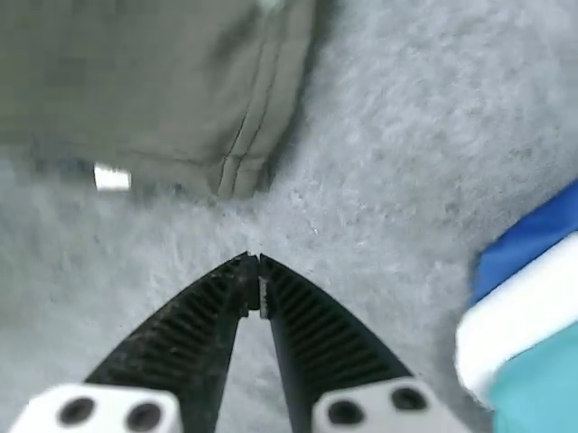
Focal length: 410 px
Operator: Is point [557, 37] more than 70 millimetres from where the picture was taken?
Robot: yep
Operator: How far does the camera sit from point [509, 175]?
Robot: 198 millimetres
Operator: Please tell me the depth of point [480, 90] as seen from the camera.
Robot: 183 millimetres
Operator: Estimate how far from the lens point [145, 273] is.
Robot: 220 millimetres
Operator: how far away is point [105, 78] from the camera in this shot
Robot: 181 millimetres
Operator: So how far away from us is point [569, 218] in this picture?
Robot: 185 millimetres
Operator: Estimate depth: point [513, 409].
Robot: 172 millimetres
